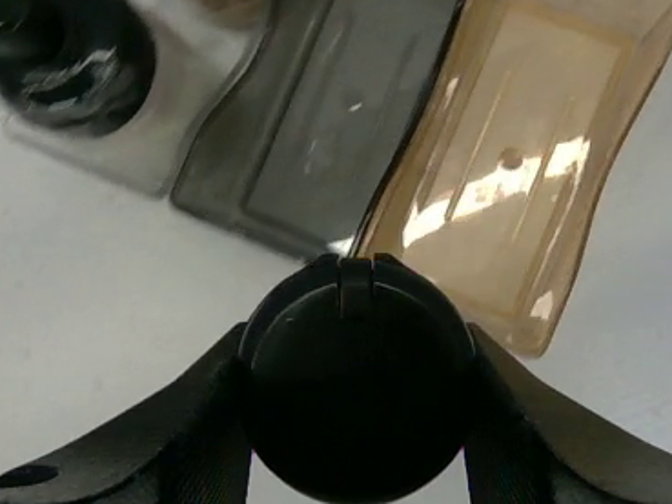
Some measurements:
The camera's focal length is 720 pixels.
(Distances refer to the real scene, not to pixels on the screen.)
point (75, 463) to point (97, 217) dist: 0.296 metres
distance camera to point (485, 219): 0.336 metres
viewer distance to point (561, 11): 0.333 metres
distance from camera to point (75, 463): 0.085 metres
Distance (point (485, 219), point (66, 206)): 0.209 metres
